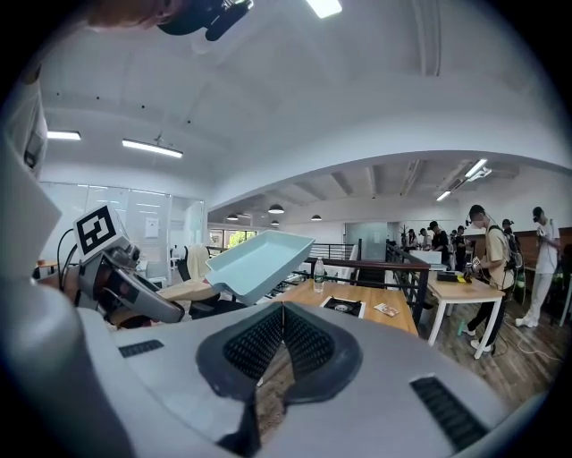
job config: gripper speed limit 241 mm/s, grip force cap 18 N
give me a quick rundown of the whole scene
It's a wide fisheye view of a bright indoor workspace with white walls, ceiling lights and wooden tables. A pale blue-green tray is just beyond the gripper, with a black-and-white square tag on a device to the left. Several people are standing around in the background on the right.
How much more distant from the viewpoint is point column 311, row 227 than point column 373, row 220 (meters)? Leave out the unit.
1.43
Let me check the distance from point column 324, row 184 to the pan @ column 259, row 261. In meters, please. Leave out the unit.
5.49
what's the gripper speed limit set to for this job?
The gripper speed limit is 241 mm/s.
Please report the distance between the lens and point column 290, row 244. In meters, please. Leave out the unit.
0.33
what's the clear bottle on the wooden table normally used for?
It's normally used for holding a drink such as water.
